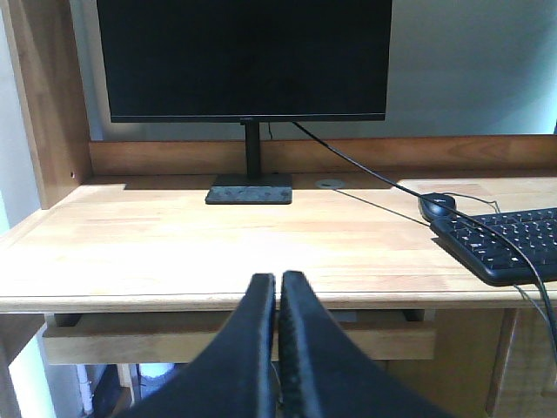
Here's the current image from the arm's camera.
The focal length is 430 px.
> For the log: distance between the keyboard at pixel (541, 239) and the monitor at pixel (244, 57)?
56.8 centimetres.
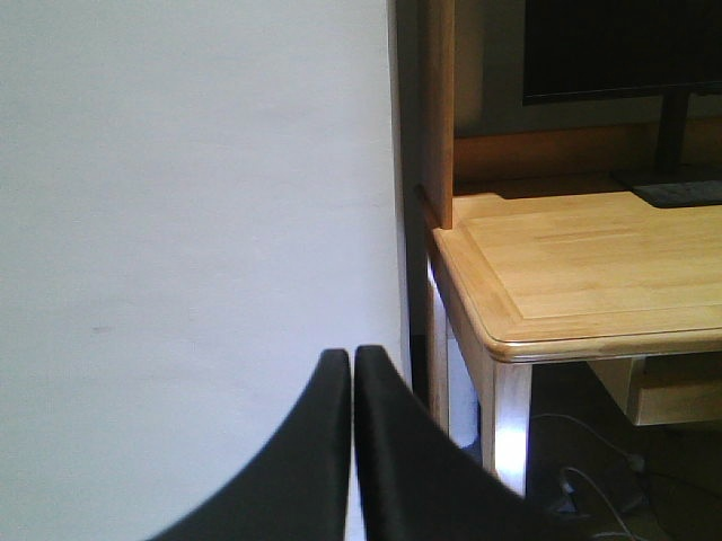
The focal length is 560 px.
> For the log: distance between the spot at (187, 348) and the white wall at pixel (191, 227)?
20.1 centimetres.
